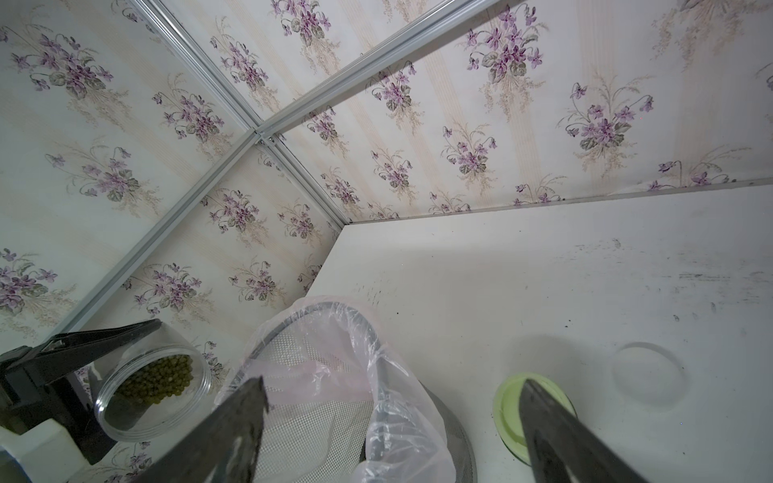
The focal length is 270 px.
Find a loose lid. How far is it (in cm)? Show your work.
Location: (649, 373)
Edges: (635, 401), (662, 347)
Size in the image = √((662 - 635)² + (401 - 347)²) = 60 px
Physical size ≈ 7.5 cm
Distance = focal length · physical size / size in the image = 270 · 7.5 / 60 = 33.8 cm
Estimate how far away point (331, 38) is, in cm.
53.9
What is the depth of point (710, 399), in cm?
30.1
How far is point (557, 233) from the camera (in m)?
0.521
